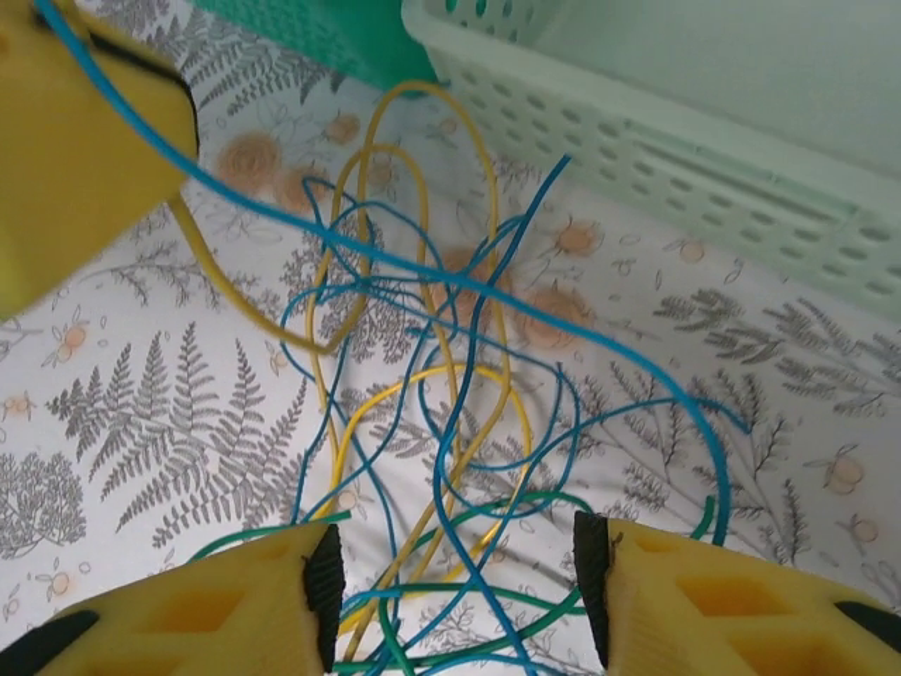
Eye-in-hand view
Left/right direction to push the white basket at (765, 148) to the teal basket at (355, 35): left.
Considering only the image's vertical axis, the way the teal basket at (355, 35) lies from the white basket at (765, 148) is up.
